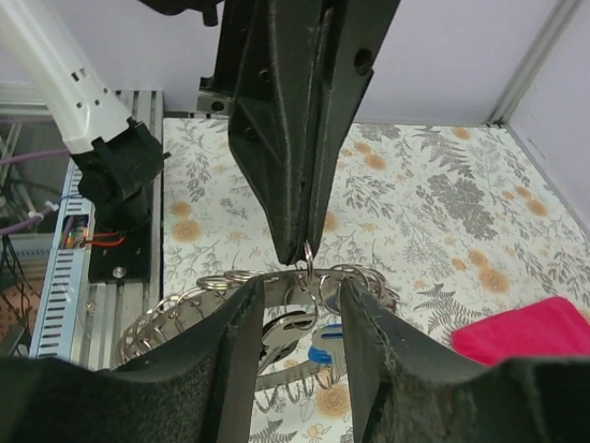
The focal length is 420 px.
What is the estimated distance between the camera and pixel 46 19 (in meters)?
0.391

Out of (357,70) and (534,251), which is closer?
(357,70)

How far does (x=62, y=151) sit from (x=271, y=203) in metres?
0.570

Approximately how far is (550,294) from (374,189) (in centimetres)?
31.1

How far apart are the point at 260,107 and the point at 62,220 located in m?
0.473

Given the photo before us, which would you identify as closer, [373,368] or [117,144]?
[373,368]

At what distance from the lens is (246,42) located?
184mm

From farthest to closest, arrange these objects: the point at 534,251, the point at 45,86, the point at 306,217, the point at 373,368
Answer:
the point at 534,251 > the point at 45,86 > the point at 306,217 > the point at 373,368

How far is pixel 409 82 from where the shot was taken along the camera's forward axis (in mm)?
850

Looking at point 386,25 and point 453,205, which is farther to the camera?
point 453,205

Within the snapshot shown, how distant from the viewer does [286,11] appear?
150mm

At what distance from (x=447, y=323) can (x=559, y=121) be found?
0.522 meters

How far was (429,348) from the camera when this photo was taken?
8.3cm

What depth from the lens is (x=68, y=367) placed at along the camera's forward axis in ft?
0.112

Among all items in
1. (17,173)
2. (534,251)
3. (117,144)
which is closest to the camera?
(117,144)

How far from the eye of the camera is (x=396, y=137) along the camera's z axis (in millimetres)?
805

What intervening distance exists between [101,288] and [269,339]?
0.390m

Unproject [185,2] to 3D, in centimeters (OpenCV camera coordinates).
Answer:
(-6.6, -13.1, 25.5)

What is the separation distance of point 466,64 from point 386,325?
879 millimetres

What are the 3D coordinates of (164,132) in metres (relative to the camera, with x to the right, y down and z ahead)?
(-0.215, -0.147, 0.703)

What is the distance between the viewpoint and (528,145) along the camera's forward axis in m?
0.869

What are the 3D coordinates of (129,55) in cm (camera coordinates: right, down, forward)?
(-27.8, -27.9, 71.4)

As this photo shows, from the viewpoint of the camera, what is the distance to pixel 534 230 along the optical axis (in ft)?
2.298
